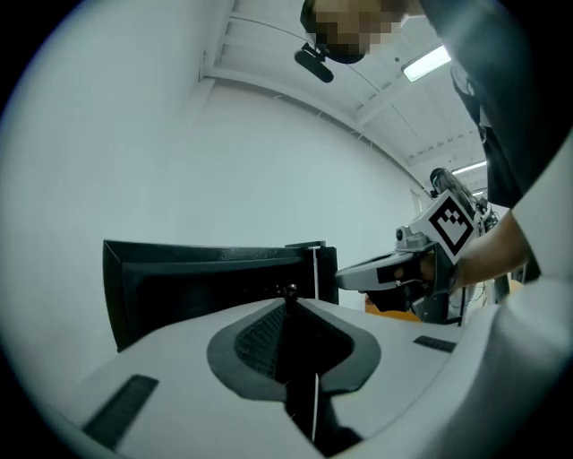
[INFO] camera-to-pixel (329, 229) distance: 1.22 metres
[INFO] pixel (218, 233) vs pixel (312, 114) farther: Pixel (312, 114)
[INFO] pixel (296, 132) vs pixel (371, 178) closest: Pixel (296, 132)
